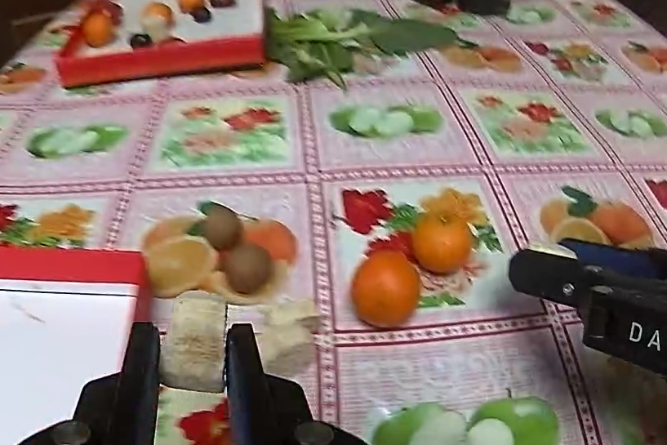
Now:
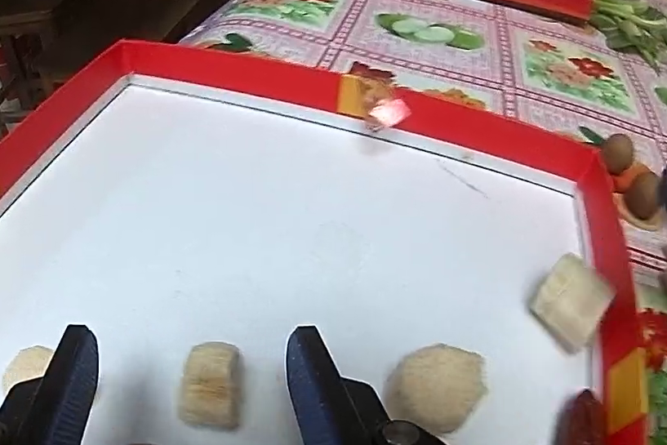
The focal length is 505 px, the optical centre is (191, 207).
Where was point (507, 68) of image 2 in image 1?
[137, 160]
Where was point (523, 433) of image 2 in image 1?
out of view
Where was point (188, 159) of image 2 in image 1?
out of view
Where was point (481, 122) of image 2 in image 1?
[30, 258]
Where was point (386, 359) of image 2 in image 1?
out of view
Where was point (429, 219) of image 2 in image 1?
out of view
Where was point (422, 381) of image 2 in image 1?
out of view
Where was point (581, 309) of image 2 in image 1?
hidden
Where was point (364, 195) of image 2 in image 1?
out of view
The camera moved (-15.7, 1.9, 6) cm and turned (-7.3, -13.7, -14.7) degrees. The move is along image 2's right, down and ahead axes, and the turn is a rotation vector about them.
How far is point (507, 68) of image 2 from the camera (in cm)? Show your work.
In image 1: (137, 160)
Lens distortion: too large to triangulate
Depth by eye ≈ 29.0 cm
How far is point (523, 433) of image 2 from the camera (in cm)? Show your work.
In image 1: out of view, so can't triangulate
Depth by eye ≈ 12.4 cm
